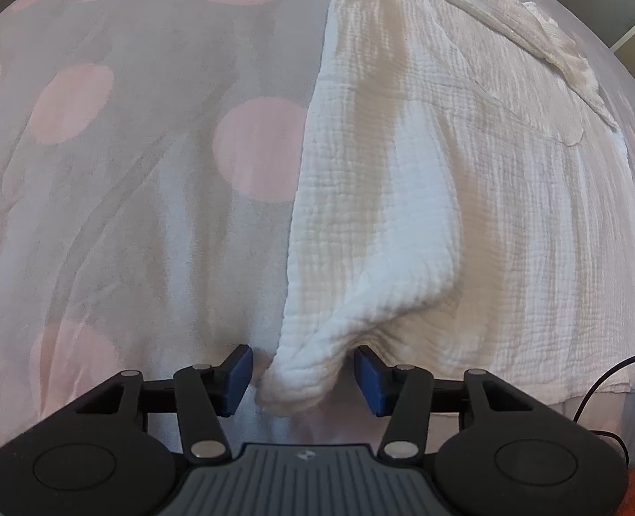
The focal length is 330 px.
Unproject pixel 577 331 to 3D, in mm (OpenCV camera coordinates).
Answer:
(223, 59, 209)

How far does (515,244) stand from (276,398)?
0.626ft

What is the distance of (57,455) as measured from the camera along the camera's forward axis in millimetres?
41

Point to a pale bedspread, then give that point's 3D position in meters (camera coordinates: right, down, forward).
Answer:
(119,210), at (-0.104, -0.026, 0.148)

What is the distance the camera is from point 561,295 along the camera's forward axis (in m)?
0.211

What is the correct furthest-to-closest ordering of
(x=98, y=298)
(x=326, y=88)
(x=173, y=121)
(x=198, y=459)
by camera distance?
1. (x=326, y=88)
2. (x=173, y=121)
3. (x=98, y=298)
4. (x=198, y=459)

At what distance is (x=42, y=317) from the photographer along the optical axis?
0.123 m

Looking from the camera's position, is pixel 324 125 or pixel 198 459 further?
pixel 324 125

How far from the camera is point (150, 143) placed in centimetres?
16.1

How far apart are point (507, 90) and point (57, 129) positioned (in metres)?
0.383

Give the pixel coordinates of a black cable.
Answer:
(587, 397)

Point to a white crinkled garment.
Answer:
(458, 193)

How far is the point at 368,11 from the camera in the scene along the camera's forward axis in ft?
0.749

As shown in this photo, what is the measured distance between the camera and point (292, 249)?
0.162 metres

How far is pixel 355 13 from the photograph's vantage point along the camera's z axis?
223 millimetres

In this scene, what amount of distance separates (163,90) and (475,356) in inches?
10.02

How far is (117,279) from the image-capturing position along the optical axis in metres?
0.140

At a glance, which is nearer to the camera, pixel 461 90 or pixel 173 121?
pixel 173 121

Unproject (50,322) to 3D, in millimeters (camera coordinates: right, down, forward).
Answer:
(-137, 31, 124)

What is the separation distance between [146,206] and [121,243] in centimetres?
2.3
